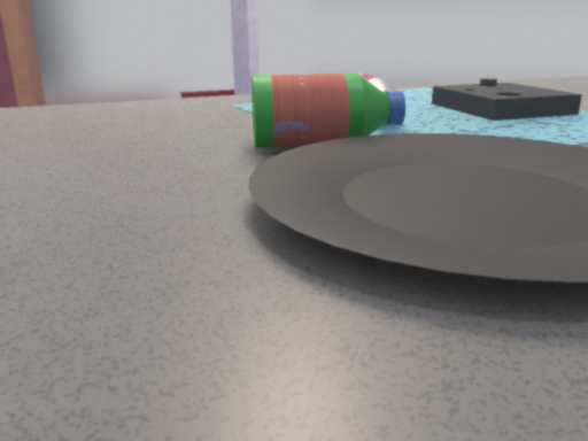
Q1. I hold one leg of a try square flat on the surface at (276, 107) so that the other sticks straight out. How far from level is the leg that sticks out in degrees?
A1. 15

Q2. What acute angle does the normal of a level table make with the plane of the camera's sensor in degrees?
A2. 21

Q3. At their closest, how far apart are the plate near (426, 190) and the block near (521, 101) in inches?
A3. 6.2

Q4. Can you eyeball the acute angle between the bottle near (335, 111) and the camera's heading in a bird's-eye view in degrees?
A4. 84

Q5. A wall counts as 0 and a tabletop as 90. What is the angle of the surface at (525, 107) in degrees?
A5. 0

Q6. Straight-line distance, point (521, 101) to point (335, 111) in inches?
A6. 10.3

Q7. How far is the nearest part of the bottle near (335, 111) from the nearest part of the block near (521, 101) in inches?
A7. 5.9

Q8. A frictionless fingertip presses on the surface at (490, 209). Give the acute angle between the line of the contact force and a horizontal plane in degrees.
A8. 90

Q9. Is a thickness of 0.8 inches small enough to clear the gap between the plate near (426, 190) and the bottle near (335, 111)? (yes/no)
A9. no

